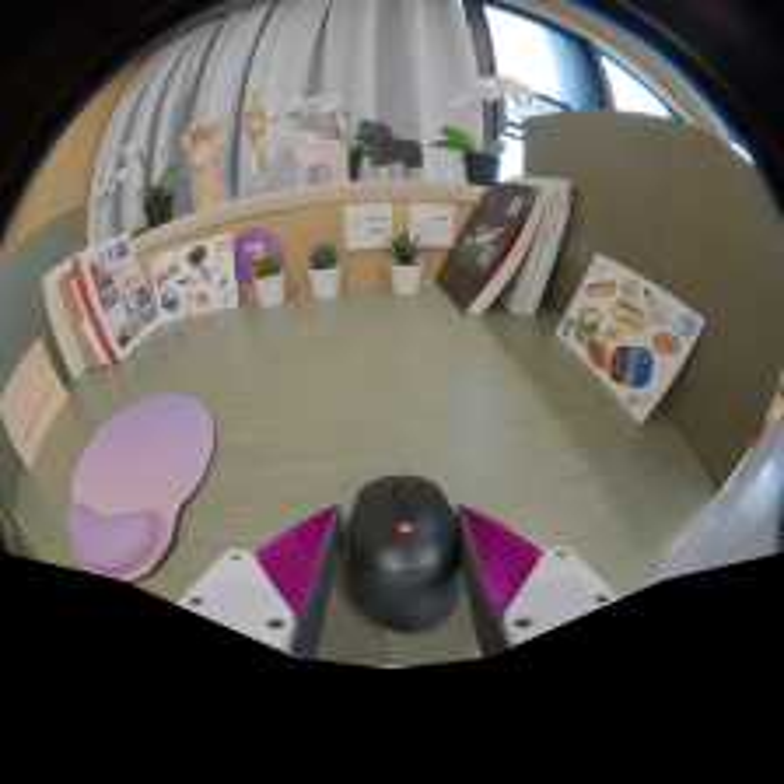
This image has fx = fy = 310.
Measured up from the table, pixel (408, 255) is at 70 millimeters.
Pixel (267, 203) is 192 millimeters above the table.
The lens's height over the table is 196 millimeters.
